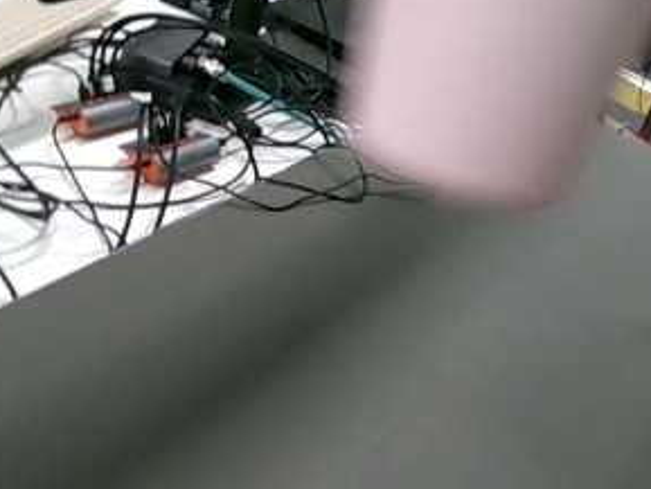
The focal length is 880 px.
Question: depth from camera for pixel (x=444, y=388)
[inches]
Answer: 29.3

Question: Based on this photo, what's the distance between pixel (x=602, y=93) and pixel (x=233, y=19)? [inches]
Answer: 37.0

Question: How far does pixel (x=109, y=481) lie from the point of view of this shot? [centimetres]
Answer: 58.7

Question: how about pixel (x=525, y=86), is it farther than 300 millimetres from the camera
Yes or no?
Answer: no

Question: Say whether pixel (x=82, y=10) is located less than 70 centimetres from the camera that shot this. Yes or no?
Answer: no

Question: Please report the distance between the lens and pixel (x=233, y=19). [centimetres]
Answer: 109.0

